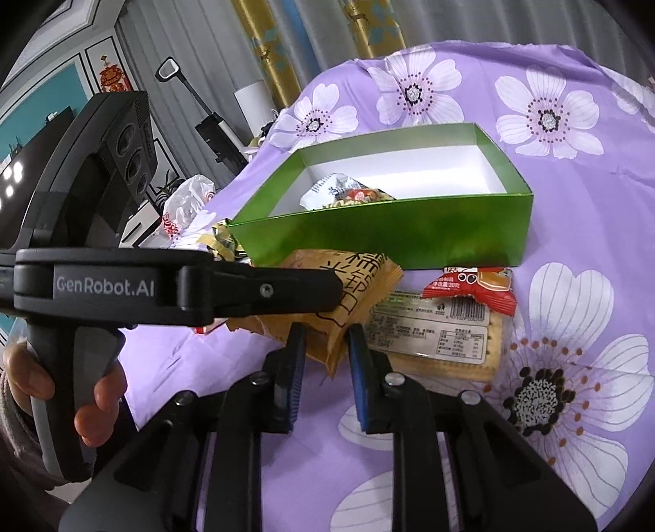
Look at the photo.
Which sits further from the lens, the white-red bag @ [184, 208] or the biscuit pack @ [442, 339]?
The white-red bag.
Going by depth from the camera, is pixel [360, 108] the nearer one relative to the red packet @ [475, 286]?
No.
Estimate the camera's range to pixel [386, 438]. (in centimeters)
12.0 cm.
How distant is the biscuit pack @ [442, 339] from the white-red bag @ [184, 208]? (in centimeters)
87.3 cm.
